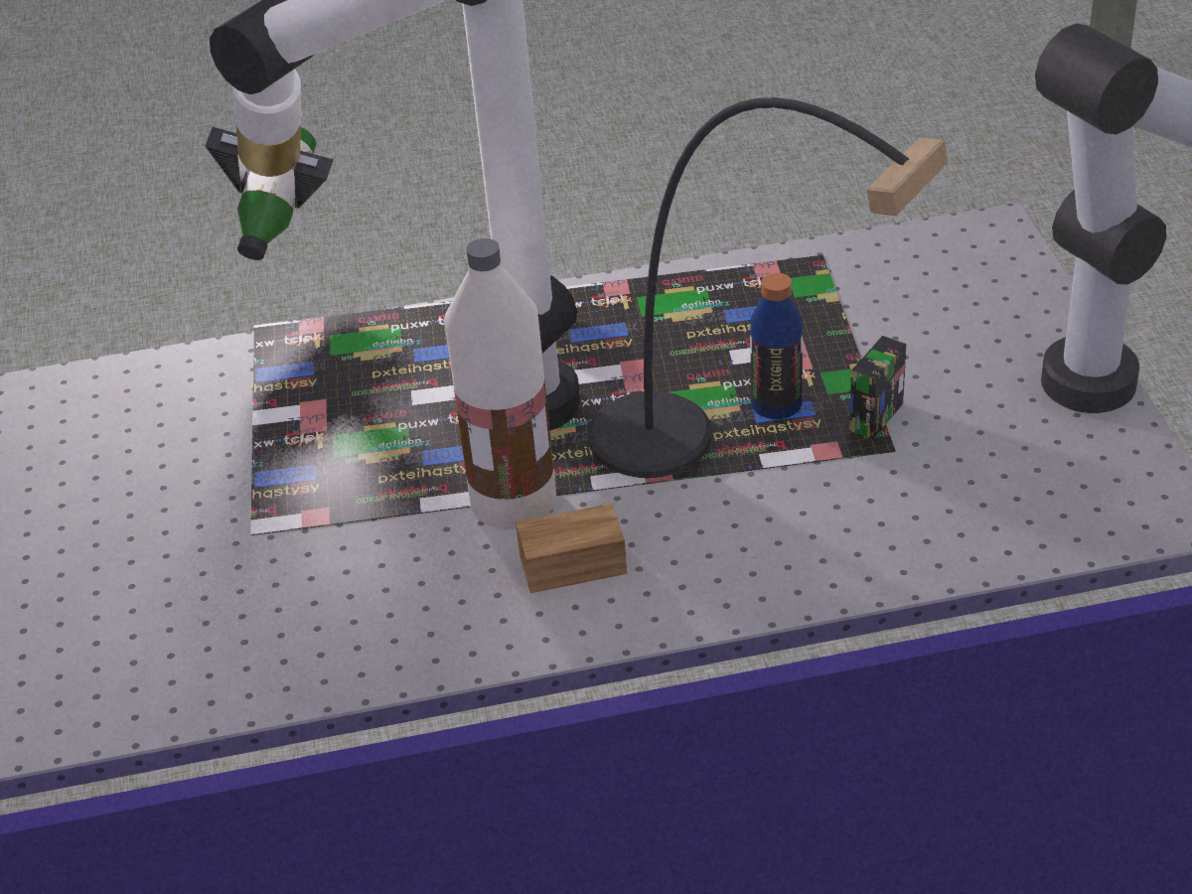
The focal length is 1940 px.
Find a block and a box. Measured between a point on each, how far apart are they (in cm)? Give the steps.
Block: pixel (571, 547), depth ≈ 184.5 cm
Box: pixel (877, 386), depth ≈ 196.1 cm
Gap in the image plane ≈ 34.6 cm
Depth gap = 196.1 − 184.5 = 11.6 cm
Straight-line distance = √(gap in the image plane² + depth gap²) = √(34.6² + 11.6²) = 36.5 cm
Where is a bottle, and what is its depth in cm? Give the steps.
Position in the image: (500, 392)
Opposite edges: (454, 388), (543, 377)
Size in pixels = √((543 − 454)² + (388 − 377)²) = 90 px
Actual size ≈ 8.5 cm
Distance from the camera = focal length × actual size ÷ size in pixels = 1940 × 8.5 ÷ 90 = 183.2 cm
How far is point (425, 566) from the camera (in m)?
1.904
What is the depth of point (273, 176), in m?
2.034
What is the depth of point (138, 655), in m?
1.837
